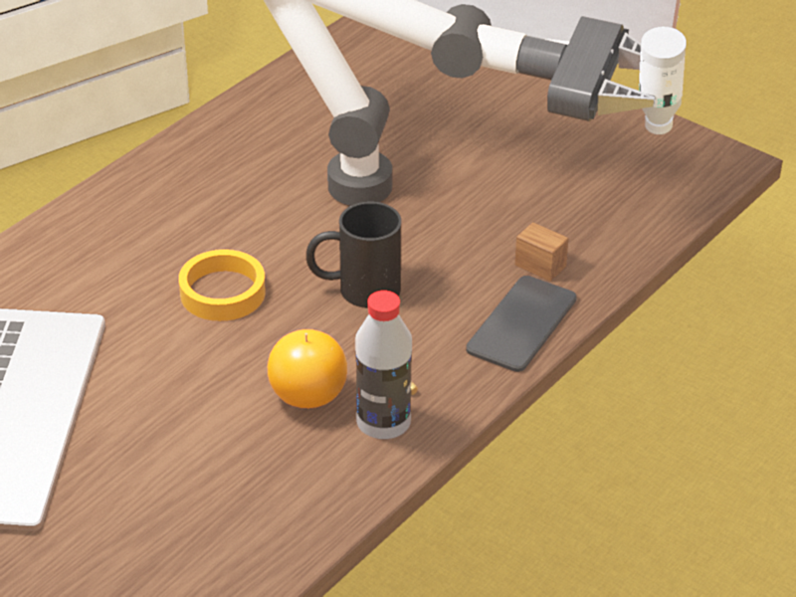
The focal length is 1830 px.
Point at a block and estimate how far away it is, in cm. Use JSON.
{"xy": [541, 252], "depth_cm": 200.6}
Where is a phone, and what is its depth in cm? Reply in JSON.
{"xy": [521, 323], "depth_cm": 195.7}
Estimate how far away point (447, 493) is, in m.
2.744
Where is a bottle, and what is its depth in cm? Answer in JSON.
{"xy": [662, 76], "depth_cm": 193.0}
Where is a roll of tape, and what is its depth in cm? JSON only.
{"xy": [223, 305], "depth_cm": 195.6}
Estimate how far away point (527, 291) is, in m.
1.999
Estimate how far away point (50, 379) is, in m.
1.881
